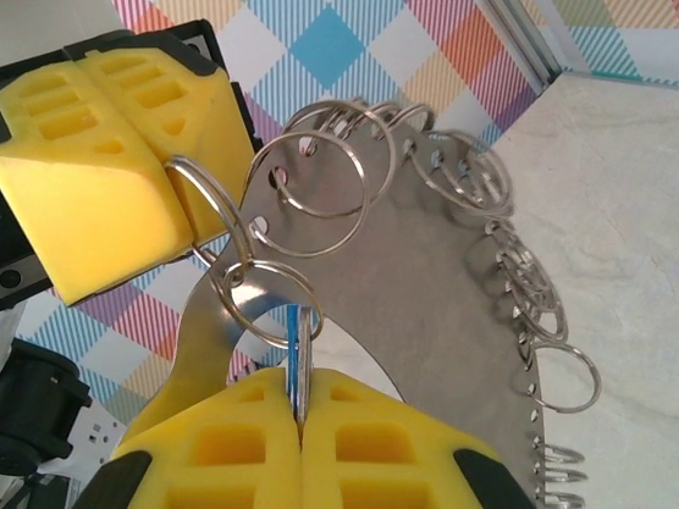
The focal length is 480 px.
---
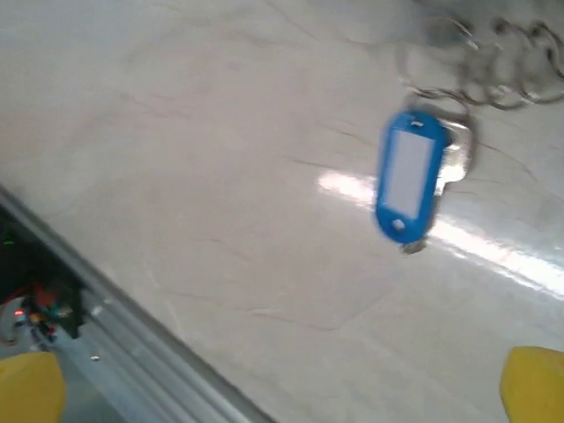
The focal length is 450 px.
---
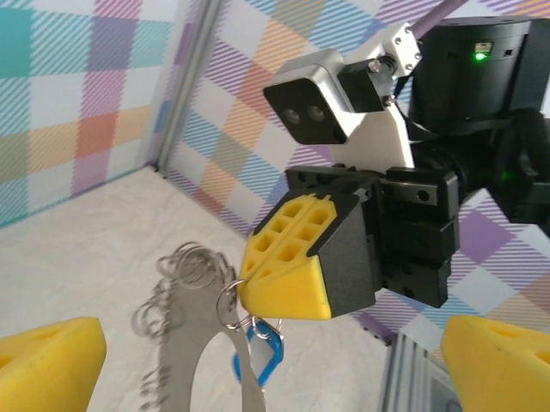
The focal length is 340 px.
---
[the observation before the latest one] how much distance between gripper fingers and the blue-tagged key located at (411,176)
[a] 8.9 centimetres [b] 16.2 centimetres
a

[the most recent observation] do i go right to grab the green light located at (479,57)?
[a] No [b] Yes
b

